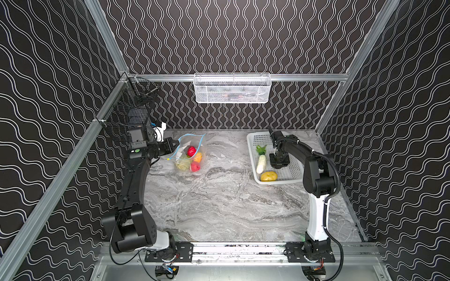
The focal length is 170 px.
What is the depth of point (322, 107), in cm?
112.6
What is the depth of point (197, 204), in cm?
89.8
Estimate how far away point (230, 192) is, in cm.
93.9
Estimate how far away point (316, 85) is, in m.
1.012
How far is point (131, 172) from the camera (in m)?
0.512
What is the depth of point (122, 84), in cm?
88.2
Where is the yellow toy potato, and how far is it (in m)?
(267, 176), 0.935 m
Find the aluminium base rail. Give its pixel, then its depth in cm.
(130, 258), 43.5 cm
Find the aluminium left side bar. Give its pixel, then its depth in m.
(64, 171), 0.565 m
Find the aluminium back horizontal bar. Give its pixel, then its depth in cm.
(132, 78), 92.6 cm
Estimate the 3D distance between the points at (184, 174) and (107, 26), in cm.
77.8
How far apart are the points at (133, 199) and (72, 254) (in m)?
0.425
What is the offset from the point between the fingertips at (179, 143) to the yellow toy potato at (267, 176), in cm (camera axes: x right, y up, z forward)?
43.7, -17.4, 11.7
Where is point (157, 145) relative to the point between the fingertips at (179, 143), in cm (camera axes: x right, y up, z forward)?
-5.5, -1.3, -12.1
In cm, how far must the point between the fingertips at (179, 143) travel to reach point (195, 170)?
21.0
